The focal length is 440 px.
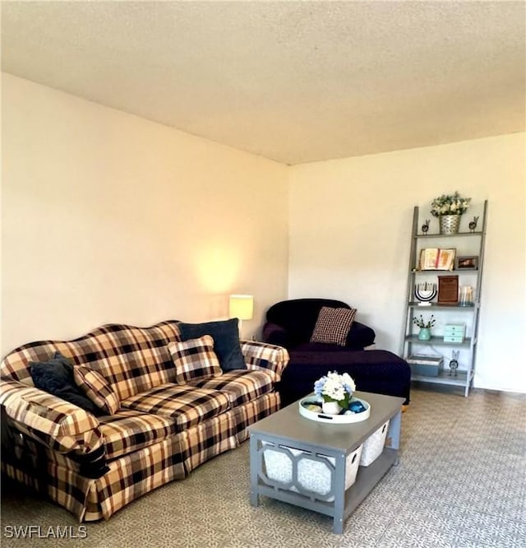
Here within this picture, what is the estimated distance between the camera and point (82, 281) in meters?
3.17

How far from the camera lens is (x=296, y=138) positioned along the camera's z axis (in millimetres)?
4285

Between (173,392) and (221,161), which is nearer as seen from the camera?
(173,392)

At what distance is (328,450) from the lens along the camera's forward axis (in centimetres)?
218

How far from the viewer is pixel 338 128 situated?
398 centimetres

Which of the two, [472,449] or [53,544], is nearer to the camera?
[53,544]

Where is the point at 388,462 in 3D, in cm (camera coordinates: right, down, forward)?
(78, 118, 277)

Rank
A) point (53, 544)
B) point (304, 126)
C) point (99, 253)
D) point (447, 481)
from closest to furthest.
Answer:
point (53, 544)
point (447, 481)
point (99, 253)
point (304, 126)

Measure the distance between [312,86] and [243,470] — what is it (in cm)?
254

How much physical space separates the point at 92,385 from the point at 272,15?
2202 mm

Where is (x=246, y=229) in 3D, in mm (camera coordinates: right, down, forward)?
(-182, -475, 4793)

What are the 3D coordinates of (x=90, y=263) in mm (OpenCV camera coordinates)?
(-1251, -75, 3221)

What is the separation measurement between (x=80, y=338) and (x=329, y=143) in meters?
2.99

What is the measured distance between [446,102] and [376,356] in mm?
2111

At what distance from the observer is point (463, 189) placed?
4.57 meters

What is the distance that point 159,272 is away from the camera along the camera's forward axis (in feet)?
12.4

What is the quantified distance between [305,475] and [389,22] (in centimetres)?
230

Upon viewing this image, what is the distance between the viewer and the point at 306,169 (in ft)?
17.7

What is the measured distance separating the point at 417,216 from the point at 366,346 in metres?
1.51

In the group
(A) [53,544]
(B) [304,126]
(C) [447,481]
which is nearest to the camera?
(A) [53,544]

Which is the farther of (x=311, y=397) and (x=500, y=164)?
(x=500, y=164)

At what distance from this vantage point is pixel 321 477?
2.25 meters

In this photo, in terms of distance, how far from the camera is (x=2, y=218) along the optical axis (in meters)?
2.70
